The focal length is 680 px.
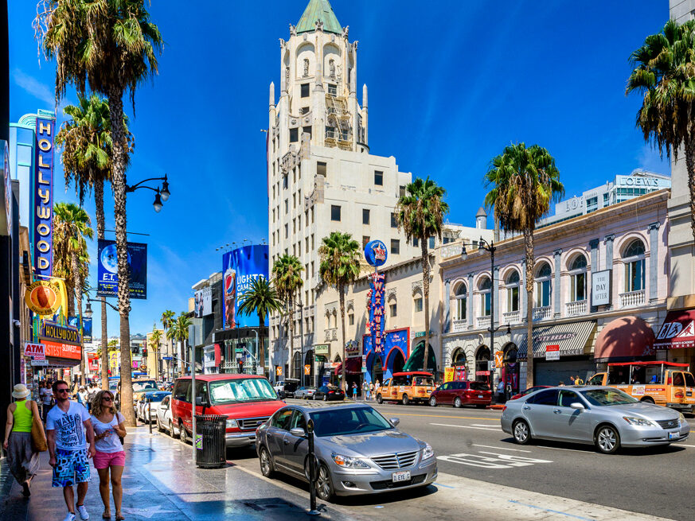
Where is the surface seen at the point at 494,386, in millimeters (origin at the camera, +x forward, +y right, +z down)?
(41967, 9138, 7849)

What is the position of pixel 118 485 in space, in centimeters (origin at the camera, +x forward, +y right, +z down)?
(892, -300, 295)

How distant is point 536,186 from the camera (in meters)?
36.4

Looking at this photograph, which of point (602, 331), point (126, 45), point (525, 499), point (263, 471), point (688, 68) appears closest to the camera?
point (525, 499)

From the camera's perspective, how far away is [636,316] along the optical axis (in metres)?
34.2

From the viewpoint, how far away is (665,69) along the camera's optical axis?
2945 cm

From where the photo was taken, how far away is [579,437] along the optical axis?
15405 millimetres

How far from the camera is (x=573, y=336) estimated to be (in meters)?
37.5

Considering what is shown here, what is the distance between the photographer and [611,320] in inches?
1410

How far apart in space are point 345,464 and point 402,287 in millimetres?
46802

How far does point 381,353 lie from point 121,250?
124 ft

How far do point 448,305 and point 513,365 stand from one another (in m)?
9.38

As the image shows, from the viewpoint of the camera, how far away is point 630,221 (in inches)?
1384

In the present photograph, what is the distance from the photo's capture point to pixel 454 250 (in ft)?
171

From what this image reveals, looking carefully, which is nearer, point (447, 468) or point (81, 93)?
point (447, 468)

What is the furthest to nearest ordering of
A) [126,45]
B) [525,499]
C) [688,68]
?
[688,68] → [126,45] → [525,499]

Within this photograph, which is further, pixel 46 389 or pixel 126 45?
pixel 46 389

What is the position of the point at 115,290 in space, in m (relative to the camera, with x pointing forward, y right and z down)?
(26.14, -8.89, 1.16)

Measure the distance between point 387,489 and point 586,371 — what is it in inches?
1174

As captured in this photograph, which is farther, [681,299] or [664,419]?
[681,299]

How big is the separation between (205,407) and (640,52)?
81.3 feet

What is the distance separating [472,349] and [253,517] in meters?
39.6

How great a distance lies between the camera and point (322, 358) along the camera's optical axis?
235 ft
